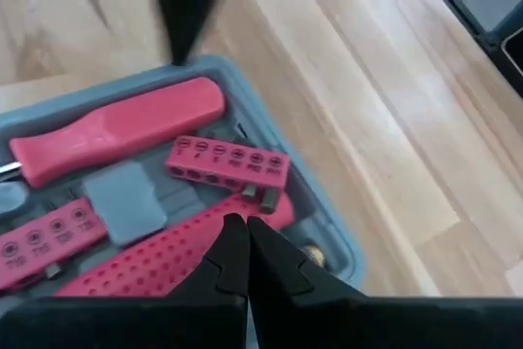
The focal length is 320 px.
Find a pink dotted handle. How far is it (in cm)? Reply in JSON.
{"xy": [150, 262], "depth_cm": 11.4}
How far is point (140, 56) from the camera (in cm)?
17.1
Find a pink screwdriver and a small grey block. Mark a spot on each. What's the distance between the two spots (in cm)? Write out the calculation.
Pink screwdriver: at (122, 126), depth: about 12.9 cm
Small grey block: at (125, 198), depth: about 12.4 cm
Difference across the image: about 2.9 cm
Depth difference = 12.9 - 12.4 = 0.5 cm
Distance = sqrt(difference across the image^2 + depth difference^2) = sqrt(2.9^2 + 0.5^2) = 2.9 cm
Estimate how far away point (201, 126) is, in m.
0.15
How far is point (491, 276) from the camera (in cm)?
17.8
